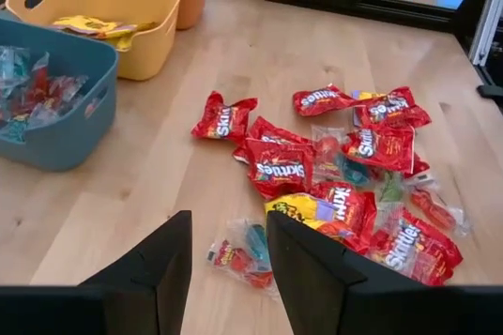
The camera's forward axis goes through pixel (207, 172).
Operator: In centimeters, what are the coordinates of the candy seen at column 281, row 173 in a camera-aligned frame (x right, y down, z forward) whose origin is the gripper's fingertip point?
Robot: (6.7, -1.8, 20.6)
